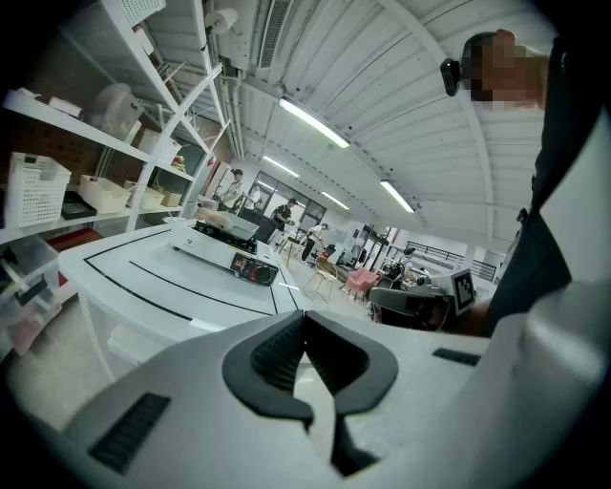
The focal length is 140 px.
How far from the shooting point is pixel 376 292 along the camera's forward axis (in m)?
0.189

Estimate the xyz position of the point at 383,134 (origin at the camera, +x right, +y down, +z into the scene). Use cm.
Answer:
(115.9, -160.6, 166.0)

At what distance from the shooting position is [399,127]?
139.6 centimetres

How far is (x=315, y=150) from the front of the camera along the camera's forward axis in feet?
9.566

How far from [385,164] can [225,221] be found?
2.968m

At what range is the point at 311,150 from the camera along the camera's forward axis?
2994 mm

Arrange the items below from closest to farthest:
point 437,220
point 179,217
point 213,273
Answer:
point 213,273
point 179,217
point 437,220

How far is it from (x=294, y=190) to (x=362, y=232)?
2523 millimetres

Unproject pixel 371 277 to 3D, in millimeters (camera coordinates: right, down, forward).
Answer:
(1788, 901, 3561)

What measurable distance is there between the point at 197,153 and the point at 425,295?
7.850 ft

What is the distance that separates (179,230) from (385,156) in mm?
2889

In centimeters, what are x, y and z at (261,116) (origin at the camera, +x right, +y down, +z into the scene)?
(-88.3, -261.7, 232.3)

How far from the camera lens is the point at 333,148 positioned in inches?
101.00

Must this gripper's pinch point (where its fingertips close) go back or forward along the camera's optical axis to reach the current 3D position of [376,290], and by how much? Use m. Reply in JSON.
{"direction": "forward", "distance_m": 0.079}

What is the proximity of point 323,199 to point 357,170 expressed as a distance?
1.649 meters

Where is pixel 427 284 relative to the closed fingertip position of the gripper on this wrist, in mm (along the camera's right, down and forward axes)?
(207, 18, 92)

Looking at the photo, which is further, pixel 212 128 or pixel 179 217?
pixel 212 128

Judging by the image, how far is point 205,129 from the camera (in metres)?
1.880

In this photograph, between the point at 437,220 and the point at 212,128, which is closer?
the point at 212,128

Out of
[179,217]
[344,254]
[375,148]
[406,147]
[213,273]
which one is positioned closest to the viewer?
[213,273]

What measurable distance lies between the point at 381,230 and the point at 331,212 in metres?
1.707

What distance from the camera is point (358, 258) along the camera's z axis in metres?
4.323

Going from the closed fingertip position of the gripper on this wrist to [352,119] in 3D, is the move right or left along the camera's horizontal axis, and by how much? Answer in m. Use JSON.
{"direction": "right", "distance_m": 0.707}

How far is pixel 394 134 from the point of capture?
5.078ft

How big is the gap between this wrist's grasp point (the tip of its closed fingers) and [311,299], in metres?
2.418

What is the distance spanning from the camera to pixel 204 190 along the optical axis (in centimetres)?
336.3

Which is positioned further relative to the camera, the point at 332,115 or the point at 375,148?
the point at 375,148
